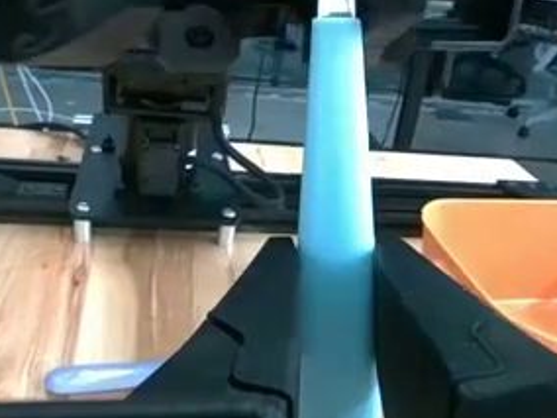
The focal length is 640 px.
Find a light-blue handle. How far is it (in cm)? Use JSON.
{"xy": [340, 401], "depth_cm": 9.2}
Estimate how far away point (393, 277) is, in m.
0.087
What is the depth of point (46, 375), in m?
0.330
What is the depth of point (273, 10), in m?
0.169
